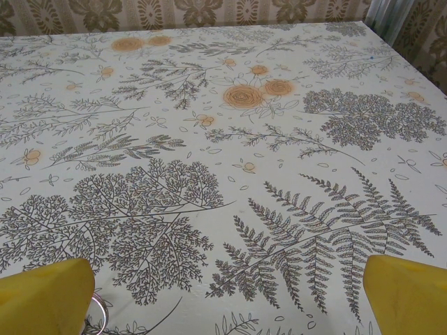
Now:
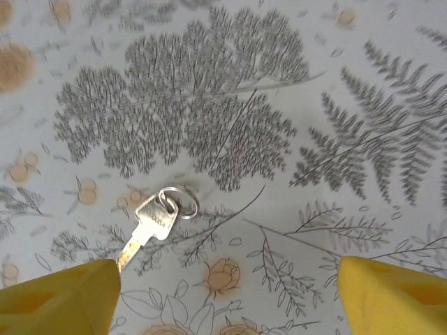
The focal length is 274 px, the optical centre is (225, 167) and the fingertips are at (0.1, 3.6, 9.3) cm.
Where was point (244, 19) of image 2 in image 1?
[175, 166]
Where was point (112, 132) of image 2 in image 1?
[39, 248]
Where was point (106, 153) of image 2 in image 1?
[25, 267]
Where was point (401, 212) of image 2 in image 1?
[315, 320]
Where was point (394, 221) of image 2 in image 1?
[310, 331]
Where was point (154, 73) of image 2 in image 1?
[95, 199]
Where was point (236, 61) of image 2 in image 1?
[166, 192]
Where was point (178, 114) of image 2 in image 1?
[109, 232]
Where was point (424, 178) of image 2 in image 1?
[328, 285]
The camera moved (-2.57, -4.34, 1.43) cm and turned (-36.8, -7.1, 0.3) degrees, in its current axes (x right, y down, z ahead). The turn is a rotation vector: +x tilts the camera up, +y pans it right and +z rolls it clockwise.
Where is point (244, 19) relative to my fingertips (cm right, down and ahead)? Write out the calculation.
Match in image 1: (175, 166)
Lens distortion: small
Corrected for the turn = (175, 166) rotated by (36.8, 7.1, -0.3) degrees = (202, -38)
Disparity in y = -38 − 19 = -57 px
Pixels from centre = -38 − 167 = -205 px
Depth = (focal length × move down − pixels from centre × move ahead) ÷ disparity = (274 × (-4.34) − (-205) × 1.43) ÷ (-57) = (-1189.16 − (-293.15)) ÷ (-57) = -896.01 ÷ (-57) = 15.7 cm
Right of the camera = (x − centre x) × depth ÷ focal length = (244 − 225) × 15.7 ÷ 274 = 1.1 cm
Down from the camera = (y − centre y) × depth ÷ focal length = (19 − 167) × 15.7 ÷ 274 = -8.5 cm
Offset = (right, down, depth) − fingertips = (1.1, -8.5, 15.7) − (0.1, 3.6, 9.3) = (1.0, -12.1, 6.4) cm
Between the fingers? no
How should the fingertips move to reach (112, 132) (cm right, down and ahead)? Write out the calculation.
Match in image 1: (39, 248)
Lens distortion: small
Corrected for the turn = (39, 248) rotated by (36.8, 7.1, -0.3) degrees = (82, 67)
Disparity in y = 67 − 132 = -65 px
Pixels from centre = 67 − 167 = -100 px
Depth = (focal length × move down − pixels from centre × move ahead) ÷ disparity = (274 × (-4.34) − (-100) × 1.43) ÷ (-65) = (-1189.16 − (-143)) ÷ (-65) = -1046.16 ÷ (-65) = 16.1 cm
Right of the camera = (x − centre x) × depth ÷ focal length = (112 − 225) × 16.1 ÷ 274 = -6.6 cm
Down from the camera = (y − centre y) × depth ÷ focal length = (132 − 167) × 16.1 ÷ 274 = -2.1 cm
Offset = (right, down, depth) − fingertips = (-6.6, -2.1, 16.1) − (0.1, 3.6, 9.3) = (-6.7, -5.7, 6.8) cm
Between the fingers? no
